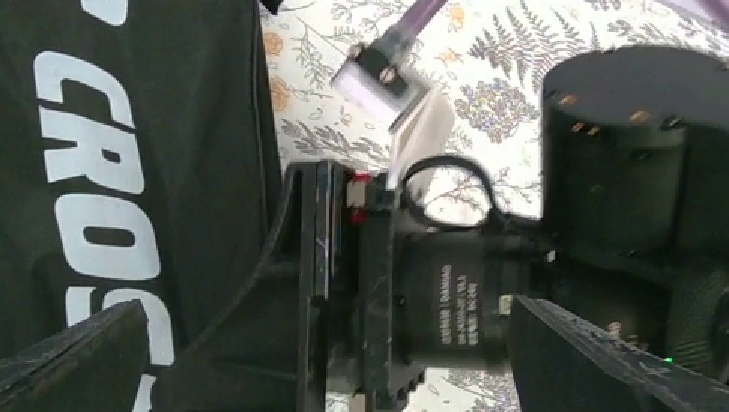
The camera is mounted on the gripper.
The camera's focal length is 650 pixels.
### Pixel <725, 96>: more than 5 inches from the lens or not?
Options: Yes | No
Yes

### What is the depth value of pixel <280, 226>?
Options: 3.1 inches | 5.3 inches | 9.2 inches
9.2 inches

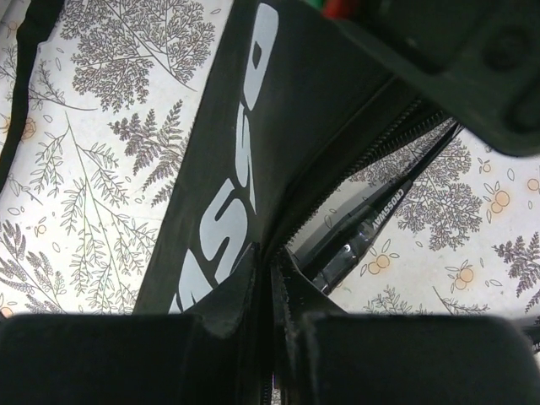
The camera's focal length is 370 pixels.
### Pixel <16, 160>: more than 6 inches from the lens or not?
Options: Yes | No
Yes

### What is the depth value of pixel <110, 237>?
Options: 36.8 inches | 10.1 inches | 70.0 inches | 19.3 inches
10.1 inches

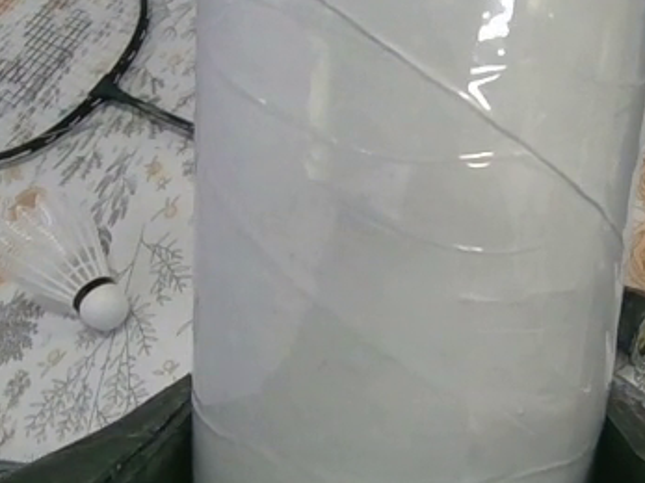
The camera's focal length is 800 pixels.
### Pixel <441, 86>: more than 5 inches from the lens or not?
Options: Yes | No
No

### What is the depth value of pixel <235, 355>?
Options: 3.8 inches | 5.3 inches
3.8 inches

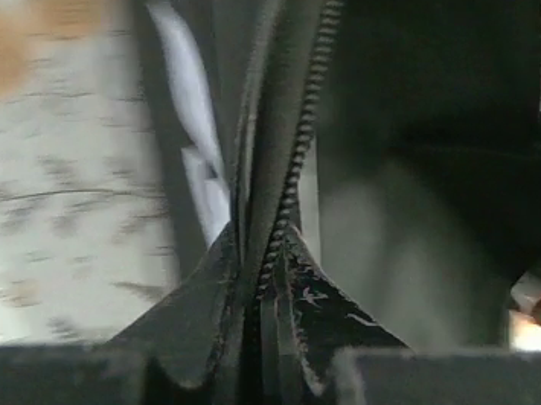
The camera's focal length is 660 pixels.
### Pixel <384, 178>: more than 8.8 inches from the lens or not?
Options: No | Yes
Yes

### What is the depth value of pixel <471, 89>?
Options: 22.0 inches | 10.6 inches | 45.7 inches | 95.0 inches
10.6 inches

